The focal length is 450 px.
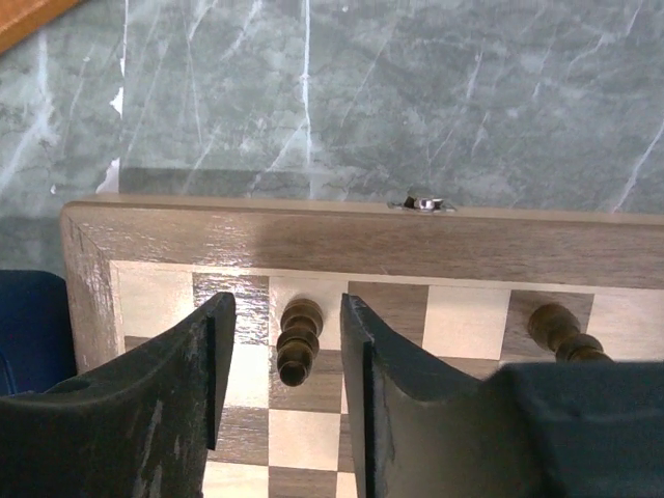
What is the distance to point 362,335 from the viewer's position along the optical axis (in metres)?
0.104

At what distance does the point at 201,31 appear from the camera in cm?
17.3

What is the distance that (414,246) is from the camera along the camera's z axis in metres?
0.170

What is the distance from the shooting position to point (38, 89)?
0.591 feet

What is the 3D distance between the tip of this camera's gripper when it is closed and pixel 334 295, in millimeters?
32

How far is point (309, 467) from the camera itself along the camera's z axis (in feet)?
0.653

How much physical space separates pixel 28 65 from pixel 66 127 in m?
0.028

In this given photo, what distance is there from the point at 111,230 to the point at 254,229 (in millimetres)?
57

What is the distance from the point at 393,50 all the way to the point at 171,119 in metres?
0.093

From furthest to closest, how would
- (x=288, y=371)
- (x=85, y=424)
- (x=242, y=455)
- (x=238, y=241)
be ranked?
(x=242, y=455)
(x=238, y=241)
(x=288, y=371)
(x=85, y=424)

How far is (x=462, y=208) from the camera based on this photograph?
0.188 meters

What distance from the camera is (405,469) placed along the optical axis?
6.3 centimetres

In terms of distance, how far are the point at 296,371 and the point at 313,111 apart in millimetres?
102

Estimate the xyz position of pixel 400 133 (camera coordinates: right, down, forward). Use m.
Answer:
(0.027, -0.046, 0.182)

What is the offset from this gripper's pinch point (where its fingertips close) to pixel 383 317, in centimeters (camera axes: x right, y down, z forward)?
(3.5, 0.9, 3.0)

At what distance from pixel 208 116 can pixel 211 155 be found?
0.051 feet

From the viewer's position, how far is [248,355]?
0.184 meters

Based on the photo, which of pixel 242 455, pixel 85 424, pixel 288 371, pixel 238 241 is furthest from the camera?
pixel 242 455

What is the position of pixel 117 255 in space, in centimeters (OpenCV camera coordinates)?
(-8.5, 0.3, 17.4)

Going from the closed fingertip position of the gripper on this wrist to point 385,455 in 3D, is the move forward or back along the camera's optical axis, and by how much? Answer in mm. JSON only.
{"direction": "back", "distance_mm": 75}

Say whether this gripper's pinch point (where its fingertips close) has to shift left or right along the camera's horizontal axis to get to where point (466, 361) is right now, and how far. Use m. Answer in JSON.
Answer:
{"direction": "right", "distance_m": 0.068}

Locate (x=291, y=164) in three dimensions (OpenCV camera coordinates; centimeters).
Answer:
(-1.7, -3.5, 18.7)

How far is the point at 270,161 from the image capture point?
187mm

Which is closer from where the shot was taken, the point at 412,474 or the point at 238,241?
the point at 412,474

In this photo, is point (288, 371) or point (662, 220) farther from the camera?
point (662, 220)

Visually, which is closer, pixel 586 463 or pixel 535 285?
pixel 586 463

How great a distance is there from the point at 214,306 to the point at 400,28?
124mm
